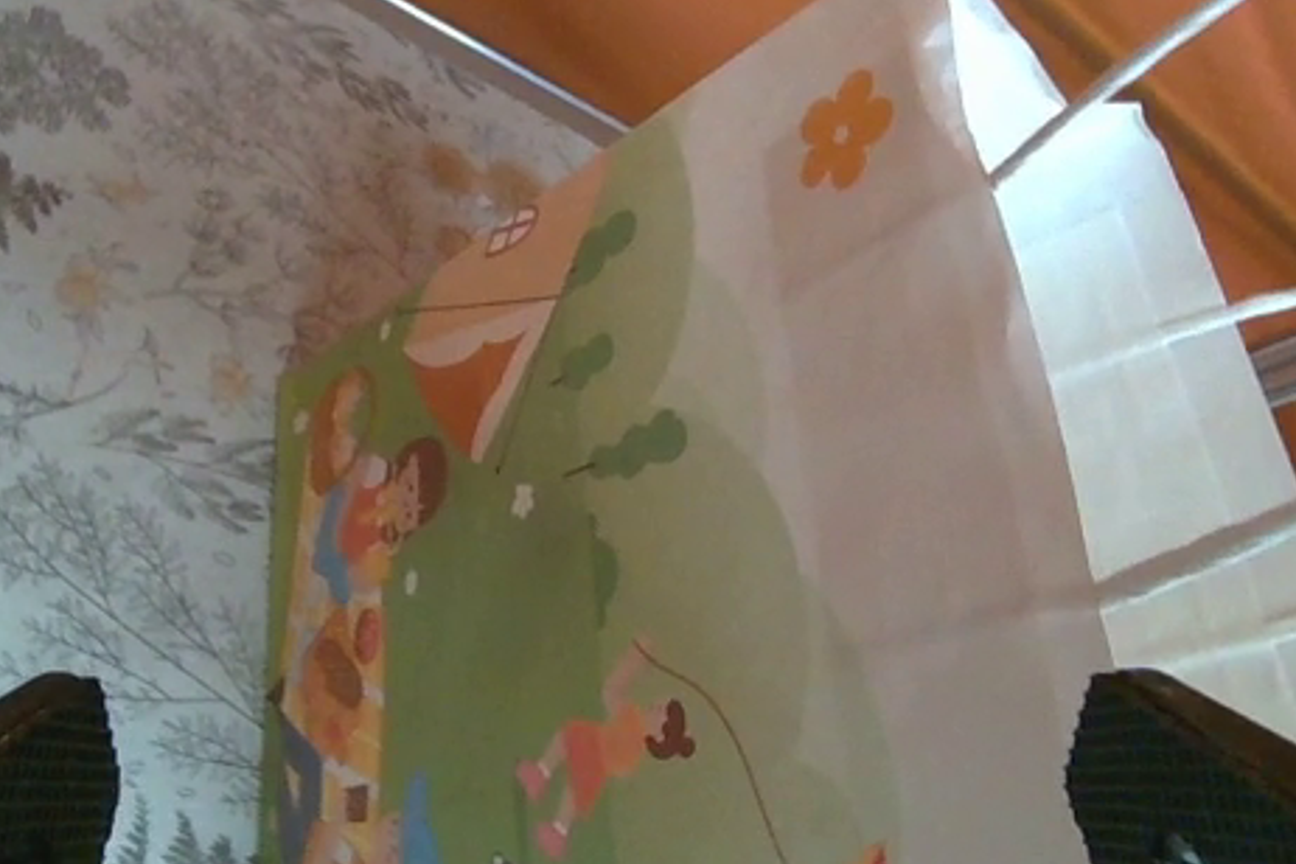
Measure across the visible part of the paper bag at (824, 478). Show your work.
Physical span ≈ 28.7 cm
Edges: (281, 478), (1288, 478)
Apparent span = 1288 - 281 = 1007 px
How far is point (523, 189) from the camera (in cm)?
52.5
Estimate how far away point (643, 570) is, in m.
0.230
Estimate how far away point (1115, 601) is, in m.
0.153
